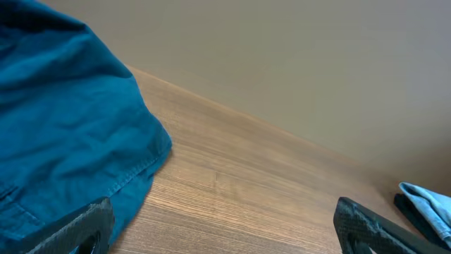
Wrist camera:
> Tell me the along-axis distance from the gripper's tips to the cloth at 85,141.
Approximately 0.154 m.
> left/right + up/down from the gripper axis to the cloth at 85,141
It's 0.159 m to the left and 0.056 m down in the gripper's frame.
